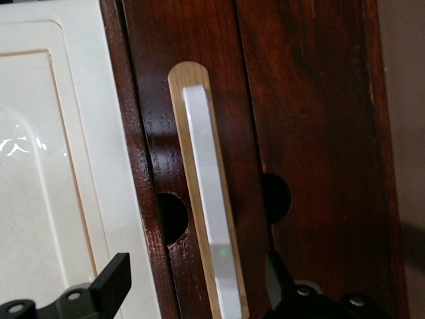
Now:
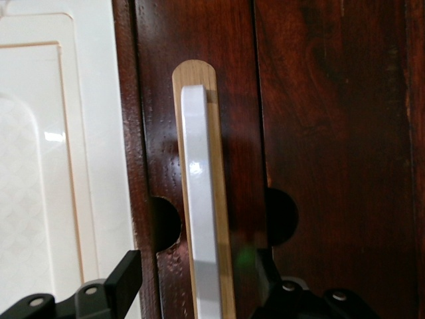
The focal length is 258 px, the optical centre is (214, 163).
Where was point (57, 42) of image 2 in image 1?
[47, 50]
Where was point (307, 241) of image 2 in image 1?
[300, 215]
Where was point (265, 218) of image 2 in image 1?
[263, 200]
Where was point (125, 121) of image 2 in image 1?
[125, 124]
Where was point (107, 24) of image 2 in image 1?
[98, 31]
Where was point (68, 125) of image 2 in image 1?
[67, 133]
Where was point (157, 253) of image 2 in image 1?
[168, 245]
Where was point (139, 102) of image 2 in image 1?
[137, 104]
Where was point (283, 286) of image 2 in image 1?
on the gripper
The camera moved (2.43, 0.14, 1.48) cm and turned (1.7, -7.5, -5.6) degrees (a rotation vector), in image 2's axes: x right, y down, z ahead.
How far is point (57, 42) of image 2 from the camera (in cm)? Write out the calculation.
In image 1: (47, 50)
Lens distortion: small
Corrected for the turn = (47, 50) rotated by (-1.7, 7.5, 5.6) degrees = (103, 53)
Parallax in x = 103 − 57 = 46 px
Pixels from centre = 103 − 214 = -111 px
Depth = (focal length × move right − pixels from centre × move ahead) ÷ parallax = (258 × 2.43 − (-111) × 1.48) ÷ 46 = (626.94 − (-164.28)) ÷ 46 = 791.22 ÷ 46 = 17.2 cm
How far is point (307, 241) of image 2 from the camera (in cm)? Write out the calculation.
In image 1: (300, 215)
Lens distortion: small
Corrected for the turn = (300, 215) rotated by (-1.7, 7.5, 5.6) degrees = (334, 236)
Parallax in x = 334 − 307 = 27 px
Pixels from centre = 334 − 214 = 120 px
Depth = (focal length × move right − pixels from centre × move ahead) ÷ parallax = (258 × 2.43 − 120 × 1.48) ÷ 27 = (626.94 − 177.6) ÷ 27 = 449.34 ÷ 27 = 16.6 cm
